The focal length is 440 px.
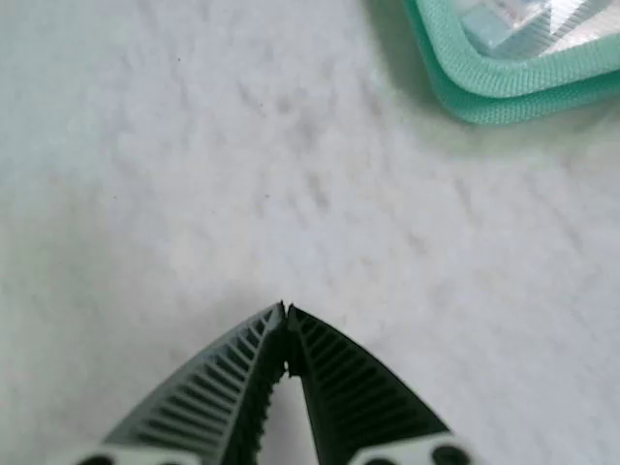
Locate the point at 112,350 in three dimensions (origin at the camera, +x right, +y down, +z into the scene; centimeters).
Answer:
(-7.4, 4.2, 16.3)

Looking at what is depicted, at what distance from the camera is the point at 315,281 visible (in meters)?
0.155

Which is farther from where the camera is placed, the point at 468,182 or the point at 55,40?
the point at 55,40

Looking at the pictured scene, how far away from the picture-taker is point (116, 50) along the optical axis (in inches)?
7.24

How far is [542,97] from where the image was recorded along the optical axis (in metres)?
0.146

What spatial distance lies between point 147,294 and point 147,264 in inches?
0.43

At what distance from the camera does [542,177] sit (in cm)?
14.7

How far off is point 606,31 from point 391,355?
0.421ft

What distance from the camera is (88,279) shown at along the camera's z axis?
0.556 feet

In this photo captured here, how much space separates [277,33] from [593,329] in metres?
0.152

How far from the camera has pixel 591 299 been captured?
13.6 cm

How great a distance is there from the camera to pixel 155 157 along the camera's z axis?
17.3 centimetres

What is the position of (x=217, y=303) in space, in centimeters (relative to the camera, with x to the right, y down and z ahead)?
(-3.4, 2.4, 16.0)

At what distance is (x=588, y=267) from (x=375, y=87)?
94 millimetres

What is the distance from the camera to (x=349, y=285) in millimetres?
152

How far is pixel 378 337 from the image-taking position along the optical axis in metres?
0.148

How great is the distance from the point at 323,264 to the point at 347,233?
1.4 centimetres

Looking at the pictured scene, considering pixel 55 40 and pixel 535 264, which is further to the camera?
pixel 55 40

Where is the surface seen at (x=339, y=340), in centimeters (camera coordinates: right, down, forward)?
(0.7, 2.6, 10.9)
